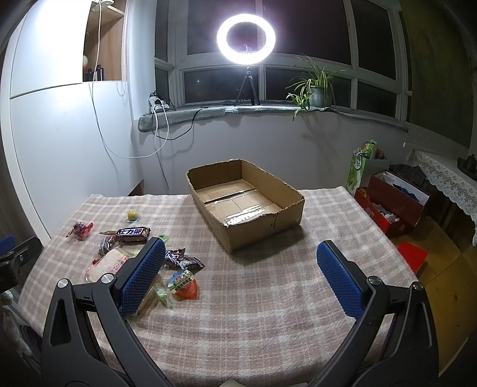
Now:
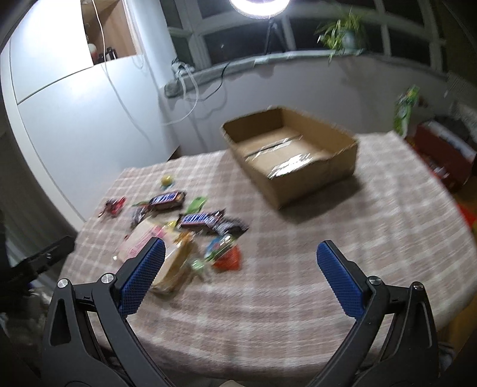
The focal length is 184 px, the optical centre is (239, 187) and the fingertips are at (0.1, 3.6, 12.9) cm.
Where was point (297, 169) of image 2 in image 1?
[248, 220]
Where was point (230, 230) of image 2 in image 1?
[190, 266]
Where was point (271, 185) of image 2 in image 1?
[225, 231]
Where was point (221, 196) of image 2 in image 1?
[182, 237]
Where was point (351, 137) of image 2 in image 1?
[299, 193]
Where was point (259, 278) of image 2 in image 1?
[214, 307]
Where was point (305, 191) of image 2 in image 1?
[254, 238]
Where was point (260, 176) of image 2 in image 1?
[216, 222]
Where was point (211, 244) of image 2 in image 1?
[173, 276]
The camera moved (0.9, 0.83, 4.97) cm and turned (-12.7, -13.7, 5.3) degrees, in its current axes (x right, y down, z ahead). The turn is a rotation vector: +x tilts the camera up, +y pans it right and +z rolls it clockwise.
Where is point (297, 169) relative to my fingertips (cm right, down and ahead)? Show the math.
In image 1: (248, 220)
Lens distortion: small
With the camera's turn undone = (248, 220) rotated by (12.7, 13.7, -5.3) degrees = (294, 176)
Disparity in y = 176 - 169 = 7 px, too small to triangulate
Depth by eye ≈ 20.8 cm
Right of the camera ≈ 6.8 cm
Down from the camera ≈ -2.1 cm
From the fingertips = (right, down, depth) - fingertips = (6.8, -2.1, 20.8) - (0.1, 3.6, 12.9) = (6.7, -5.7, 7.9) cm
Between the fingers? no
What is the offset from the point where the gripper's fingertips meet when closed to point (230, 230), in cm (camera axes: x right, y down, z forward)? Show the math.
In image 1: (190, 266)
Lens distortion: too large to triangulate
Depth by eye ≈ 22.9 cm
Right of the camera = (x - centre x) * depth / focal length = (230 - 239) * 22.9 / 184 = -1.1 cm
Down from the camera = (y - centre y) * depth / focal length = (230 - 187) * 22.9 / 184 = 5.4 cm
From the fingertips = (right, down, depth) - fingertips = (-1.1, 5.4, 22.9) - (0.1, 3.6, 12.9) = (-1.2, 1.8, 10.0) cm
Between the fingers? no
